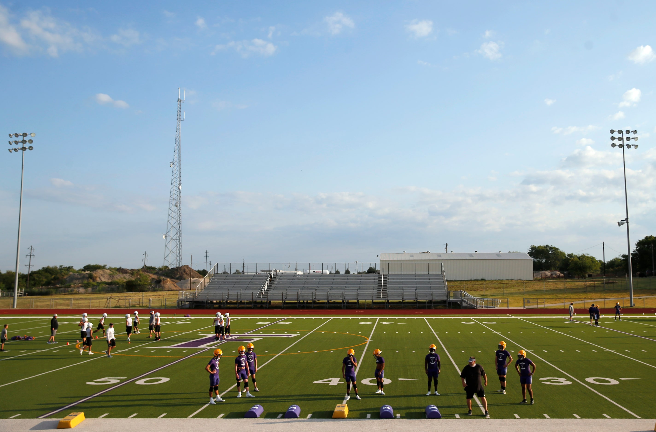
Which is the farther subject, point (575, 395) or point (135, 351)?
point (135, 351)

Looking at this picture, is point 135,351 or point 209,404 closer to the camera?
point 209,404

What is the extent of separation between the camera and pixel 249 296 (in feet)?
178

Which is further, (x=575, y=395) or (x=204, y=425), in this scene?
(x=575, y=395)

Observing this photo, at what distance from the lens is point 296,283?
59094 millimetres

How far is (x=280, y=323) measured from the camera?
3697cm

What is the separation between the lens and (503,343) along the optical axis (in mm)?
14102

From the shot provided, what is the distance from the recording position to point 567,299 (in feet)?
188

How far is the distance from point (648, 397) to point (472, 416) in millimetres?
5964

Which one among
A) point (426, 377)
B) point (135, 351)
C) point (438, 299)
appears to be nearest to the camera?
point (426, 377)

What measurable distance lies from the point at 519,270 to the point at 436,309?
35348 millimetres

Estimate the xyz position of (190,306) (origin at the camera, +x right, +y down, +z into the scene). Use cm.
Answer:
(-1575, 1032, 5334)

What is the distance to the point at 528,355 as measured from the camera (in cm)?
2086

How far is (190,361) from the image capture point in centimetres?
2030

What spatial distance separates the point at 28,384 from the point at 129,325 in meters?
10.0

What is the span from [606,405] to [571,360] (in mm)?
7162

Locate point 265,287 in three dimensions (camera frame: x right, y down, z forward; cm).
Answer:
(-775, 893, 5822)

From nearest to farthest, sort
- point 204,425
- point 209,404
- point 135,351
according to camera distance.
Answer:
point 204,425, point 209,404, point 135,351

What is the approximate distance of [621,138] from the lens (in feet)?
160

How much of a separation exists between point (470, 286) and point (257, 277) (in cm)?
3413

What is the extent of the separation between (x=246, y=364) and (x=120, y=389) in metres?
4.65

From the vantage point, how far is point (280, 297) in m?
54.0

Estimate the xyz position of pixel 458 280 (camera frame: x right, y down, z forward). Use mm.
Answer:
(22303, 11004, 79375)
